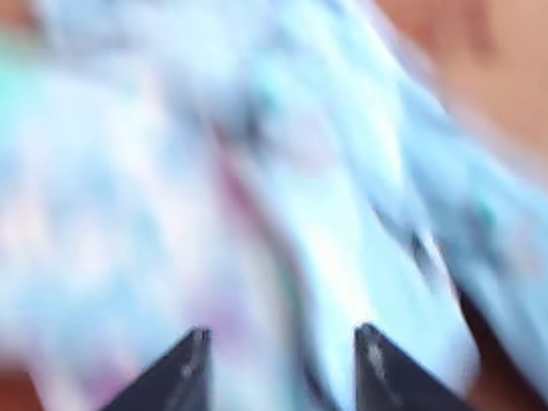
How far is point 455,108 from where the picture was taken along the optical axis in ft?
1.00

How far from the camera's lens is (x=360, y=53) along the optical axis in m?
0.29

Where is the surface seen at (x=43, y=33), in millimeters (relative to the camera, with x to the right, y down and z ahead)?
(-72, -53, 281)

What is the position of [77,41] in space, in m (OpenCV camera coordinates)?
(-0.058, -0.049, 0.269)

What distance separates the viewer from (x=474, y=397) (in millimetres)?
247

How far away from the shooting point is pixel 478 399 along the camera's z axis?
24.7 cm

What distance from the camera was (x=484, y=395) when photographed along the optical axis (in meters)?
0.25

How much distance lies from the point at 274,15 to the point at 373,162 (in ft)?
0.23

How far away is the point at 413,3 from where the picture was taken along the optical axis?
32.9cm

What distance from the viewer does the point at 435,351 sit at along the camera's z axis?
8.79 inches

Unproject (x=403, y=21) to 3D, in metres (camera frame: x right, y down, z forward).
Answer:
(0.046, -0.065, 0.322)

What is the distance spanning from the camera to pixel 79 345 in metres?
0.20

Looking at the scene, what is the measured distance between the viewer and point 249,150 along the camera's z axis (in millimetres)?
240
